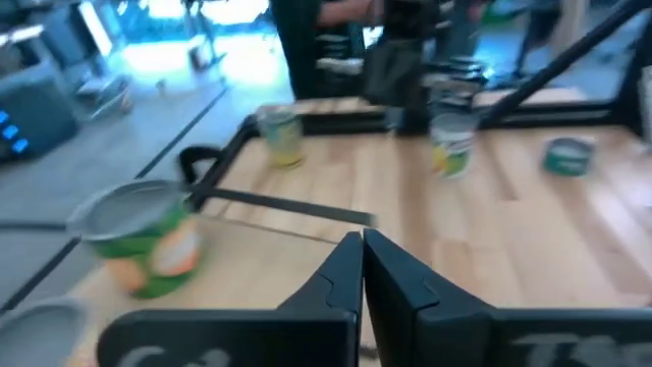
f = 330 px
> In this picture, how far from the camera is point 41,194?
Around 2.193 meters
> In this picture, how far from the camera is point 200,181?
Around 0.578 meters
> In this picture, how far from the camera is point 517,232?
Around 0.421 meters
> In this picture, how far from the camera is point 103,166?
Around 2.396 meters
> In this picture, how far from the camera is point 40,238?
Around 1.805 meters
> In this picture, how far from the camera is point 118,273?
Around 0.203 meters
